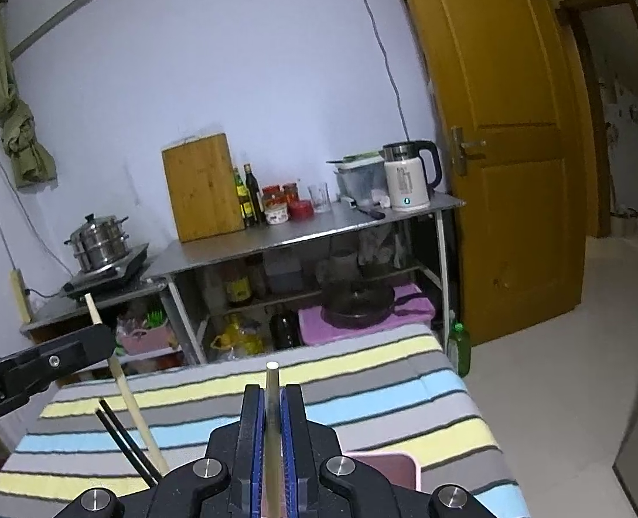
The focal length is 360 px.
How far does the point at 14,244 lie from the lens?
1.183m

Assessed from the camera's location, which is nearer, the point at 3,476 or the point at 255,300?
the point at 3,476

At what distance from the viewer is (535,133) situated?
4.306 feet

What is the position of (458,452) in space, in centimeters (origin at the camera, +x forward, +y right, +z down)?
(33.7, 16.2, 20.5)

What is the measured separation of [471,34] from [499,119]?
0.365 m

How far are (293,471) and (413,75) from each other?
1.792 m

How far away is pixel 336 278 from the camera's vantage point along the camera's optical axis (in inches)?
62.39

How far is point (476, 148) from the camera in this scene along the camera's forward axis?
128.3cm

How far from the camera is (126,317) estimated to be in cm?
127.3

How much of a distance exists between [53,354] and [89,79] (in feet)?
5.879

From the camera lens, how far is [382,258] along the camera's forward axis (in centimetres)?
160.1

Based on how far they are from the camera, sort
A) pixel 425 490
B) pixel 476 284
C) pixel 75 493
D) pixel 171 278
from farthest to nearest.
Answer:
pixel 476 284 → pixel 171 278 → pixel 75 493 → pixel 425 490

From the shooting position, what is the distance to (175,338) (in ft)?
4.176

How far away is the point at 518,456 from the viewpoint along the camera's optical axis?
96.3cm

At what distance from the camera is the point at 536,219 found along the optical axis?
1.436 metres

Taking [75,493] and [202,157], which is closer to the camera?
[75,493]

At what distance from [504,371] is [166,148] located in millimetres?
1796

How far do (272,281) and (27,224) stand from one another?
123.2 cm

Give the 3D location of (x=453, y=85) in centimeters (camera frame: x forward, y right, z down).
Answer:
(122.0, 53.5, -67.8)

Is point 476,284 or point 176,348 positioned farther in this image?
point 476,284

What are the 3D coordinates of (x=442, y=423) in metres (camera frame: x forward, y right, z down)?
(0.385, 0.155, 0.191)

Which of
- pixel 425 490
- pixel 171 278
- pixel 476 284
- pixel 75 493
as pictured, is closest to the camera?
pixel 425 490

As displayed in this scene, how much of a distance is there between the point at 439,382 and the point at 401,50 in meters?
1.570
